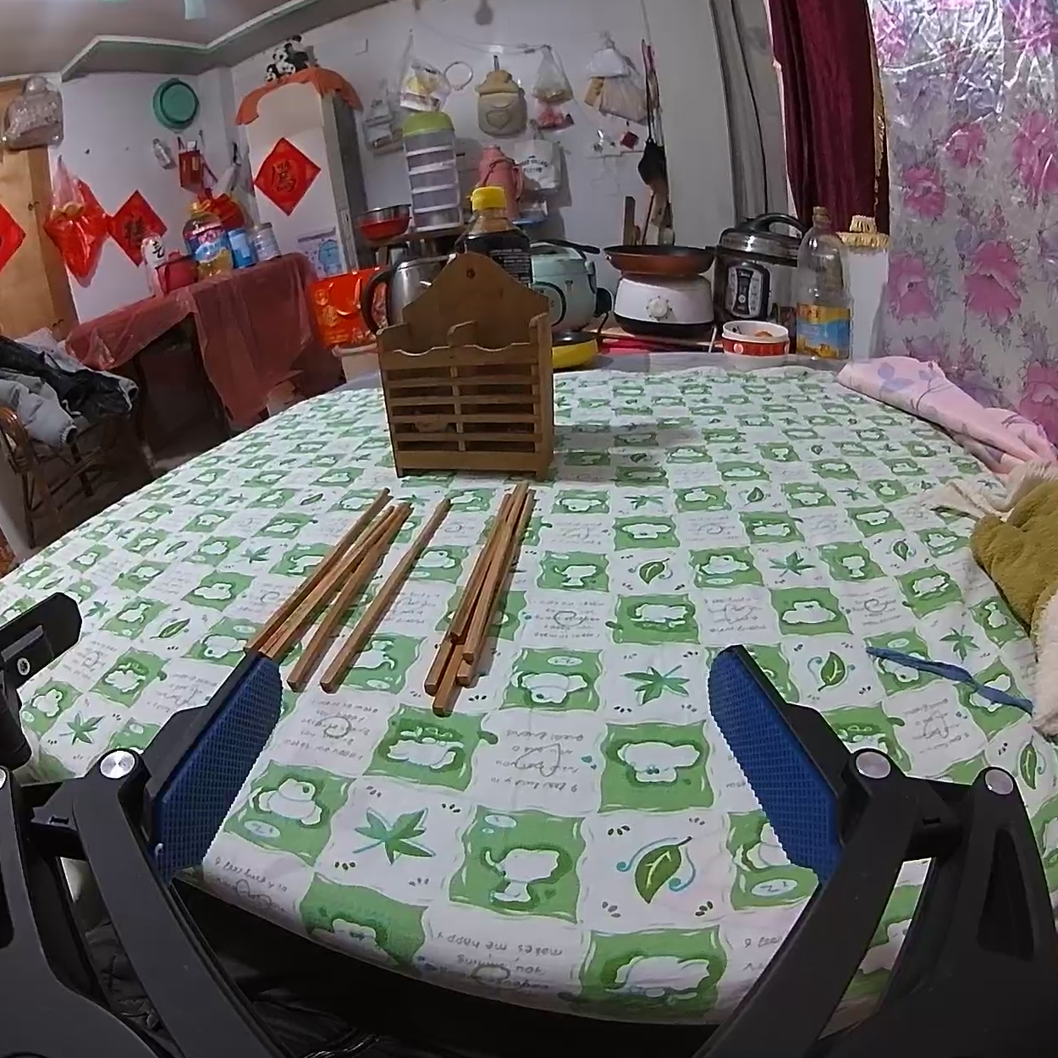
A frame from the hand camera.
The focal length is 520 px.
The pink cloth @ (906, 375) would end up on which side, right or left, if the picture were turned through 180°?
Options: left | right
left
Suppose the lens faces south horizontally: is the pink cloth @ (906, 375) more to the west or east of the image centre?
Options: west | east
west
